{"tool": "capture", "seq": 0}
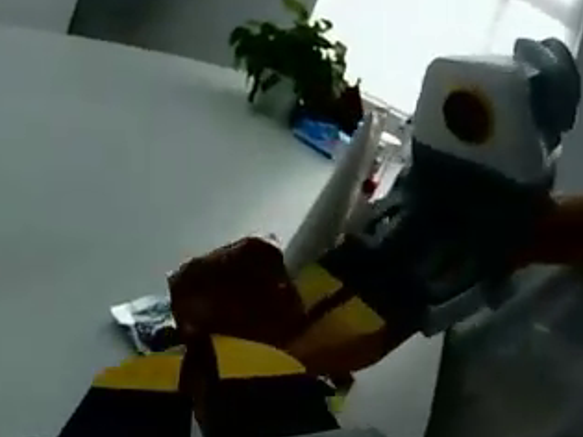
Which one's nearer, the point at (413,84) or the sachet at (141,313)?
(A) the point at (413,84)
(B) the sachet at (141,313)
B
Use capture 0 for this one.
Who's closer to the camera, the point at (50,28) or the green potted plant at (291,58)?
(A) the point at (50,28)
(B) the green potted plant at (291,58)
B
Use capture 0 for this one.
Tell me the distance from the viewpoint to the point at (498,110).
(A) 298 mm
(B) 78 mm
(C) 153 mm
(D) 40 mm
C
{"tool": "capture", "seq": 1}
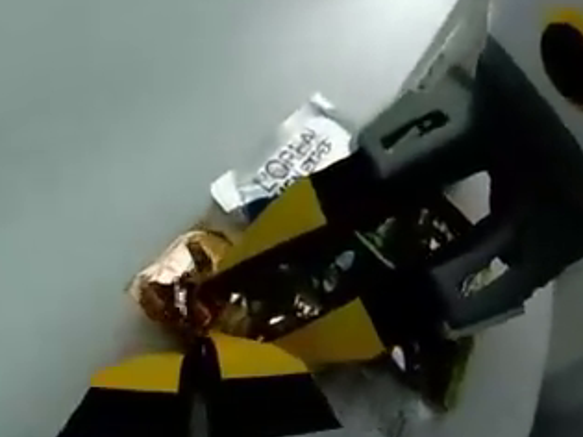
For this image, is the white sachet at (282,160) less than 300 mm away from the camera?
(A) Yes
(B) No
A
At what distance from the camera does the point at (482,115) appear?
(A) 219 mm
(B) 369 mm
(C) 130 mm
C
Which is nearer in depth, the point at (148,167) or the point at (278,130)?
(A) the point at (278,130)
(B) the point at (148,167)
B
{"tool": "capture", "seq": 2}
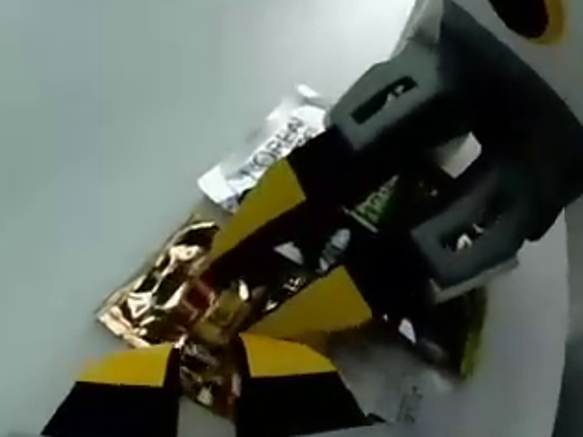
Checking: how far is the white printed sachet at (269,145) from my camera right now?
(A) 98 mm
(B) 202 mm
B
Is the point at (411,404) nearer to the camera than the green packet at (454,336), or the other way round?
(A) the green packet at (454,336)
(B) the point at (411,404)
B
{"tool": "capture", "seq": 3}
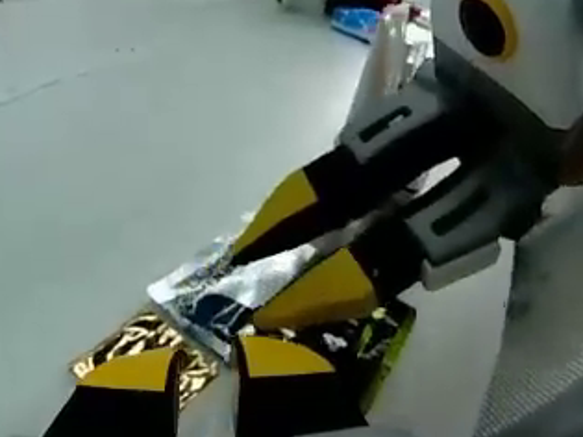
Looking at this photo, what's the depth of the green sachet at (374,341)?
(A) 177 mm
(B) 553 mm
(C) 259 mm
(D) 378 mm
C
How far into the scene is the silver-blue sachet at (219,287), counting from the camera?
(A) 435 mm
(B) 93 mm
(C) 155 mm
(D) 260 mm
D
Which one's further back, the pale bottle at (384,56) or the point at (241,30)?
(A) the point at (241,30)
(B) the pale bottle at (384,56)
A
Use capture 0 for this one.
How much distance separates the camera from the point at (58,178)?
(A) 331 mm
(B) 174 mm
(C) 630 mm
A
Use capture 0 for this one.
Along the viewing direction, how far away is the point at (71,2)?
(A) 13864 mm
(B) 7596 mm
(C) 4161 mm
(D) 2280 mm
D
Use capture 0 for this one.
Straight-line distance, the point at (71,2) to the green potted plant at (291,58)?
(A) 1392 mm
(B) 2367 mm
B
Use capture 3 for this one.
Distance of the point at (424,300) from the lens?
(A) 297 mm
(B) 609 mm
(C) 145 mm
A
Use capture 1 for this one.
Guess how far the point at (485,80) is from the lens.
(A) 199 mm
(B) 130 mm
B
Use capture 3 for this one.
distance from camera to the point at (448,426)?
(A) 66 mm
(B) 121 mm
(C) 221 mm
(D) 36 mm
C
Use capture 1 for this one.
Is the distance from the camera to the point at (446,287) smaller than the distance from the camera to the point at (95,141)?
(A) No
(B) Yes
B
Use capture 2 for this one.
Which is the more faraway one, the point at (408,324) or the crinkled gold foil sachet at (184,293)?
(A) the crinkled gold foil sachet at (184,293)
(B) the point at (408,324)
B
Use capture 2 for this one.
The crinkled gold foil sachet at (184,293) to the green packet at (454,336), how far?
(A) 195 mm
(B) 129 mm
B
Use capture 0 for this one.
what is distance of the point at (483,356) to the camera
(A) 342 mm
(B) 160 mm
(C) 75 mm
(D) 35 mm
A
